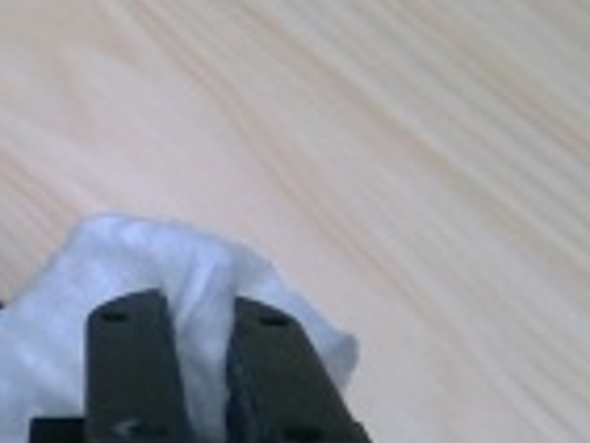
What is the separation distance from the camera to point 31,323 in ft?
0.286

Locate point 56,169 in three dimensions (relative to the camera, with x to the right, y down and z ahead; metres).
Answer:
(-0.046, -0.010, 0.172)

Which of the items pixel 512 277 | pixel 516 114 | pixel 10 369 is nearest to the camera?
pixel 10 369

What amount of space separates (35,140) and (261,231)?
48 mm

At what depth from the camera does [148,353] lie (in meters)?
0.077

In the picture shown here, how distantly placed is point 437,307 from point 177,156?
0.186 feet

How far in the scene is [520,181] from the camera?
0.647ft

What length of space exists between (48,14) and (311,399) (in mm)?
145

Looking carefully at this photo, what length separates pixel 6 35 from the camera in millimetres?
189

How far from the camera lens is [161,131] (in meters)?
0.183

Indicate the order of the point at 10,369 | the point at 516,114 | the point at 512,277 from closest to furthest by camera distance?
the point at 10,369
the point at 512,277
the point at 516,114

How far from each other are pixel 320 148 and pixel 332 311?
0.038m

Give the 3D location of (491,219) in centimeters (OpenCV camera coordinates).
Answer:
(3.7, 0.0, 19.0)

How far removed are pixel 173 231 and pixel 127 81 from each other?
0.348ft

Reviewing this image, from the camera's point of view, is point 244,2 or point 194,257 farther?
point 244,2

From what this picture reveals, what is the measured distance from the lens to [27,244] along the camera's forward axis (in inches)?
6.34

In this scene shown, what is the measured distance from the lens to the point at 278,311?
90 mm

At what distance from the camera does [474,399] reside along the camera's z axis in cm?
16.5

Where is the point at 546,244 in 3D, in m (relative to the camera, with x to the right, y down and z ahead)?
(0.047, 0.005, 0.189)

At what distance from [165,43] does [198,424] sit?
128 mm

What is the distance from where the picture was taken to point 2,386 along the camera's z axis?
0.278ft

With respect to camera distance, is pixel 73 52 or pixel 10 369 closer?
pixel 10 369

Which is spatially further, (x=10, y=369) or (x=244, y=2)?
(x=244, y=2)
